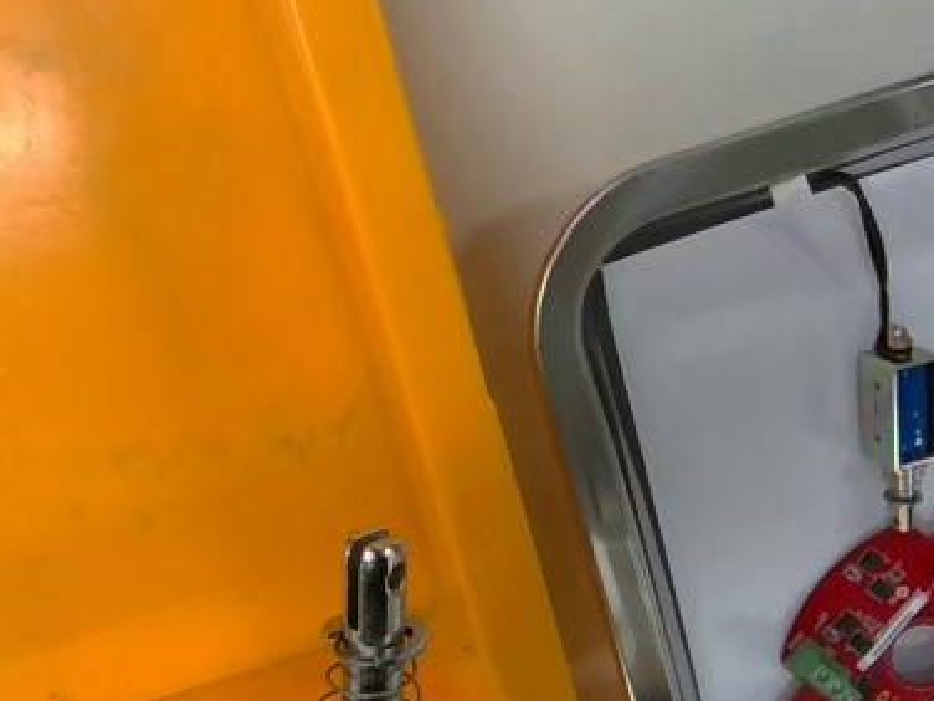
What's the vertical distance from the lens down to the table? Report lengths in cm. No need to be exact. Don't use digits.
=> twenty-five centimetres
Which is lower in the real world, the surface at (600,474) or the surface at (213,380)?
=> the surface at (213,380)
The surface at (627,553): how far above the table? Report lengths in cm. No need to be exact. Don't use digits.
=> three centimetres
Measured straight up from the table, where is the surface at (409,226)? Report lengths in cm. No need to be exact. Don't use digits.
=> seven centimetres
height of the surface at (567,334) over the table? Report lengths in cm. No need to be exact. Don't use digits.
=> three centimetres
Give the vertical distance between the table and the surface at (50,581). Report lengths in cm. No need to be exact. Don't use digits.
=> zero centimetres
